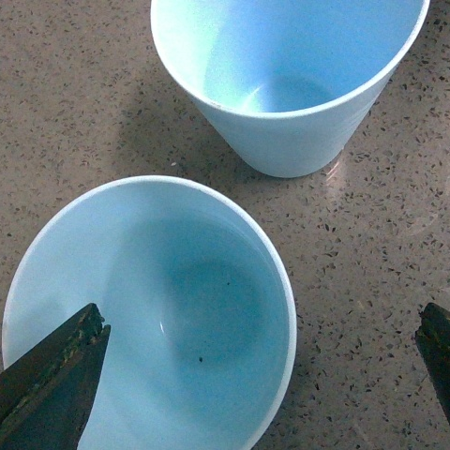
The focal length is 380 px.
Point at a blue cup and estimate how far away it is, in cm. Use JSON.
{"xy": [185, 277], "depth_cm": 17.3}
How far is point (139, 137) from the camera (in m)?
0.196
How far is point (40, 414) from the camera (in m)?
0.070
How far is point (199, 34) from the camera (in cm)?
13.4
